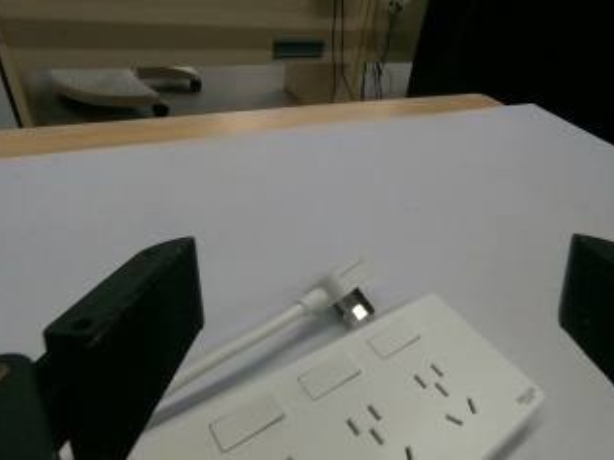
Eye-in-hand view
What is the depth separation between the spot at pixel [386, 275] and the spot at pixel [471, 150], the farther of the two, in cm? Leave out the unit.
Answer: 19.0
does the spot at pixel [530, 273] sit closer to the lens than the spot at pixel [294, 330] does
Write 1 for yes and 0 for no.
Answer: 0
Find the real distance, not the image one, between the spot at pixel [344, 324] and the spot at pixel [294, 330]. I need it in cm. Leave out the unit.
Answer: 3.2
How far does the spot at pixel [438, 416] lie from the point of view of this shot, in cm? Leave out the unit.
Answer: 19.2
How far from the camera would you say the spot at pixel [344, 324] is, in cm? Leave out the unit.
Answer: 26.1
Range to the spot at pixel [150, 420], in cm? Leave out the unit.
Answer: 20.4
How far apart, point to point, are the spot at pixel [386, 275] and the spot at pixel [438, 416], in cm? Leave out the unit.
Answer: 12.3
